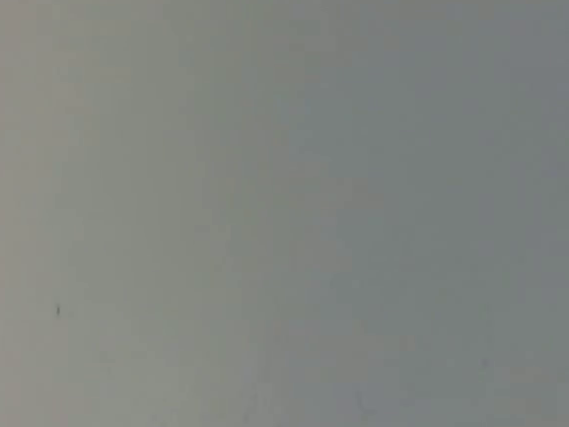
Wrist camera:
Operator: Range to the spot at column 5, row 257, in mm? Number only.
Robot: 573
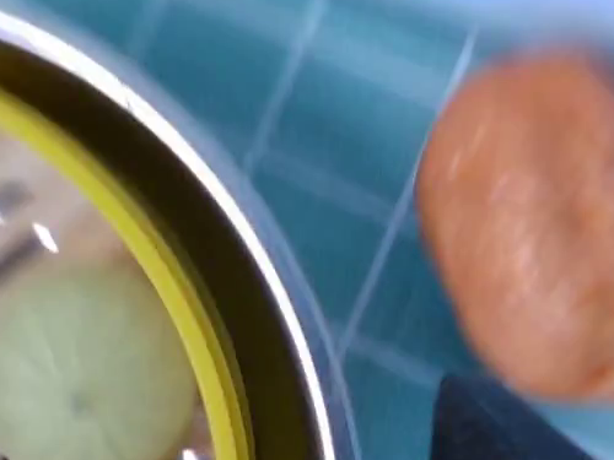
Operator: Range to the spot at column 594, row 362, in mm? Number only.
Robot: 287
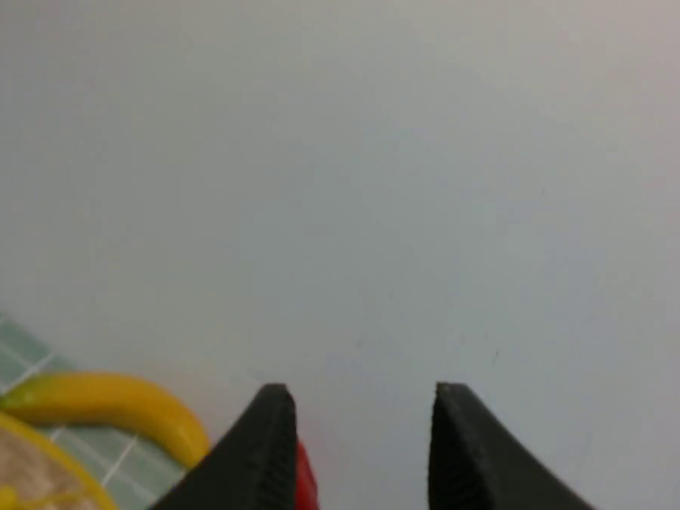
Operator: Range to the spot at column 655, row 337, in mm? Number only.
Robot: 566
